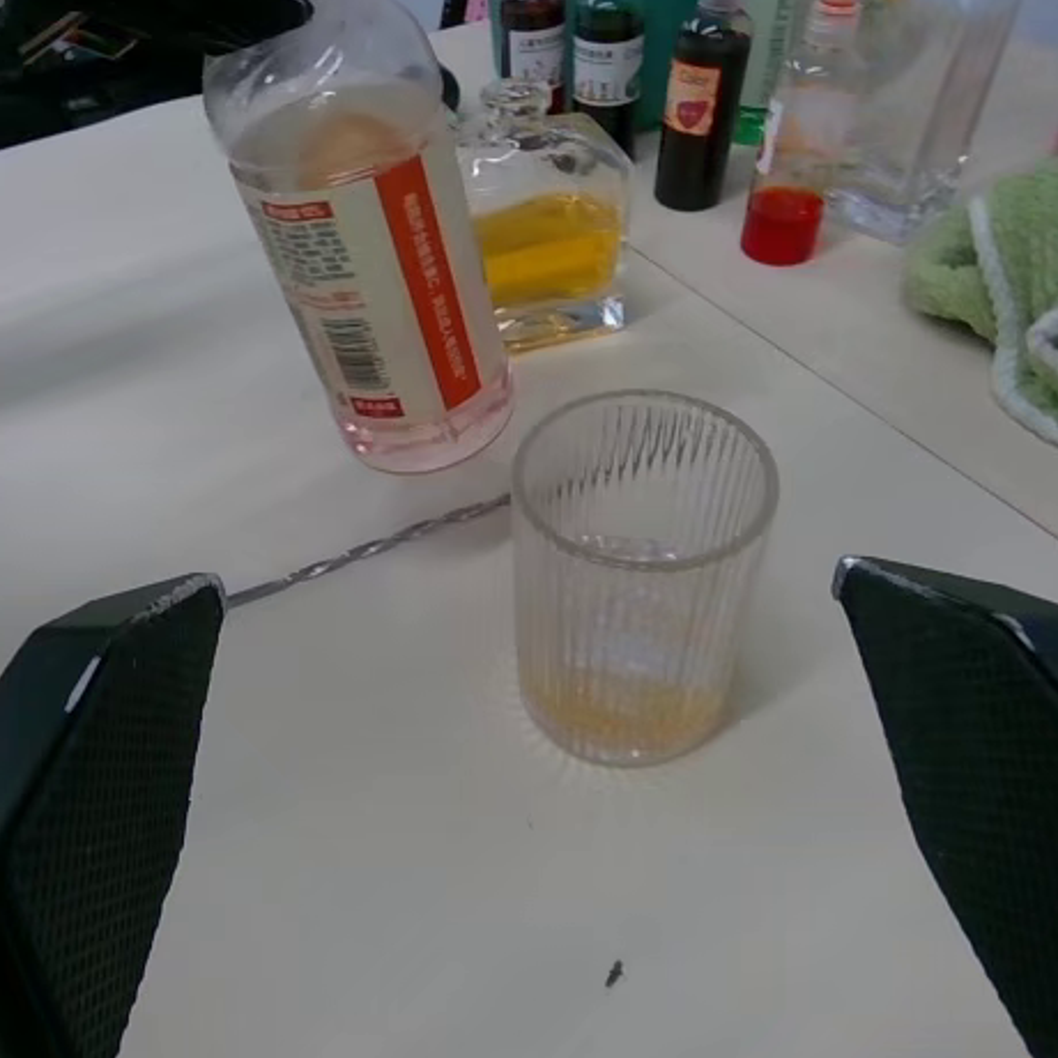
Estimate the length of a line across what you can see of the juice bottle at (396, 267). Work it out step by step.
Physical span ≈ 13.3 cm
Edge pixels: (297, 30), (474, 452)
Apparent span = √((474 - 297)² + (452 - 30)²) = 458 px
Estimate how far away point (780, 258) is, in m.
0.462
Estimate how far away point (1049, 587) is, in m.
0.310
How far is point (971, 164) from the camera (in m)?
0.524
